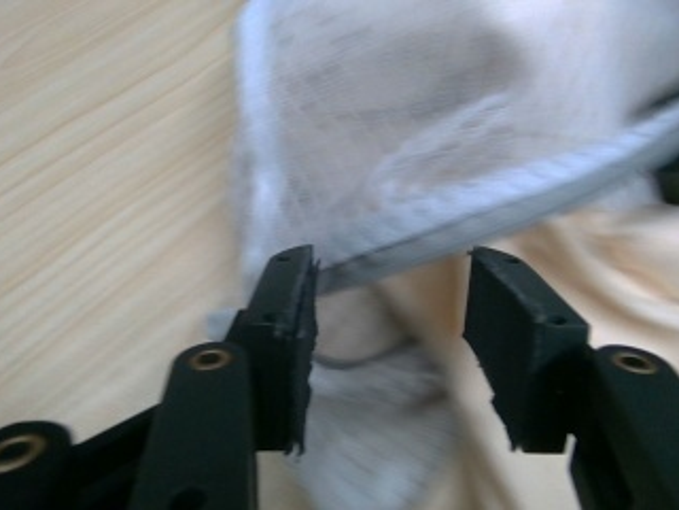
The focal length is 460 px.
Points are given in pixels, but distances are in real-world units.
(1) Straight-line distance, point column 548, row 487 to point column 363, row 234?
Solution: 0.101 metres
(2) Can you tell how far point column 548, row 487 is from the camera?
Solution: 0.136 metres
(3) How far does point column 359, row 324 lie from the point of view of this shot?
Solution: 0.157 metres
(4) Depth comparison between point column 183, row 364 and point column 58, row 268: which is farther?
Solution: Point column 58, row 268
